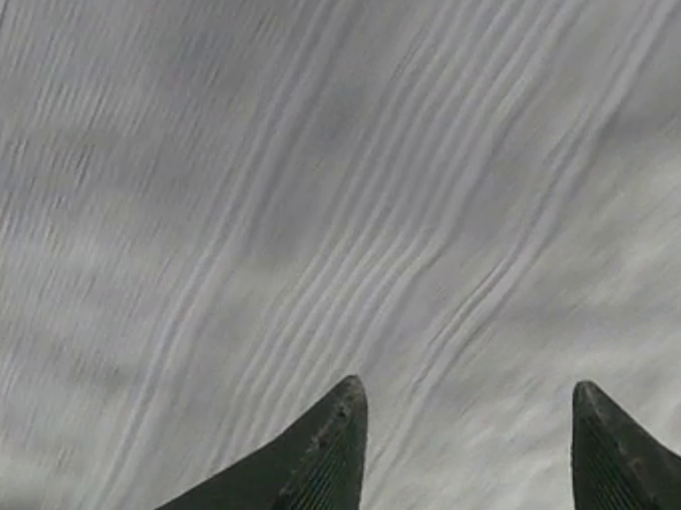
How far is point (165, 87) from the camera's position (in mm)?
163

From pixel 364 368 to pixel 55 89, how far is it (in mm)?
95

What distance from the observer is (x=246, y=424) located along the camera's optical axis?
207 millimetres

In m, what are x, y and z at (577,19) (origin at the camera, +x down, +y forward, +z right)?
(-0.052, 0.168, 0.052)

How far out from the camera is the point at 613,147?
184 mm

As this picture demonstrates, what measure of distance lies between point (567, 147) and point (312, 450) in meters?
0.109

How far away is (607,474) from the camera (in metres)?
0.097

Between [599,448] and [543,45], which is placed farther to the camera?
[543,45]

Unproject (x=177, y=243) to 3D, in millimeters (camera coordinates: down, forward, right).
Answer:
(-2, 180, -35)

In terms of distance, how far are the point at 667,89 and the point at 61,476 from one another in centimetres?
17.7

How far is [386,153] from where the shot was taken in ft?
0.580

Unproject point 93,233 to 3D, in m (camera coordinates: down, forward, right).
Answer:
(-0.004, 0.177, -0.051)

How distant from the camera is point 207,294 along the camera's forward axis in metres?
0.187

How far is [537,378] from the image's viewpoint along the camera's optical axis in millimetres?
215

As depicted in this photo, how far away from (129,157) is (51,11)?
0.100 feet

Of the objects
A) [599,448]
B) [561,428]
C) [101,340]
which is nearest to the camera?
[599,448]

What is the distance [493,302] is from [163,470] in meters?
0.096

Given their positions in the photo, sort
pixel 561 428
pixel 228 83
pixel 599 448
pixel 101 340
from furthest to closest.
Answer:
1. pixel 561 428
2. pixel 101 340
3. pixel 228 83
4. pixel 599 448

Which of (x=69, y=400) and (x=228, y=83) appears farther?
(x=69, y=400)

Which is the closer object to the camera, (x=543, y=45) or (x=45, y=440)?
(x=543, y=45)

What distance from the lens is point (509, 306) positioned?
0.201 metres

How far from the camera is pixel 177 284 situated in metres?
0.185

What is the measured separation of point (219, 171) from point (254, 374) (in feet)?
0.179
